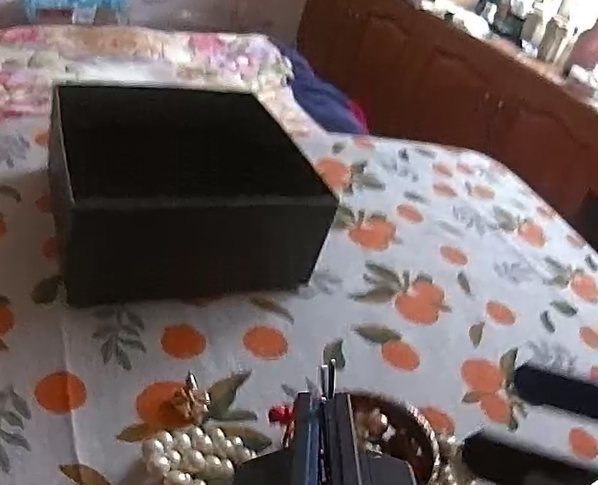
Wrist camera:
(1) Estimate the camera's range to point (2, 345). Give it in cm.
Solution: 21.3cm
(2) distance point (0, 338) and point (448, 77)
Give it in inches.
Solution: 66.4in
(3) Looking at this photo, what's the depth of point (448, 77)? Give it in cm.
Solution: 168.7cm
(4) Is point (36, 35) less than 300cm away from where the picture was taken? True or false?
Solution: true
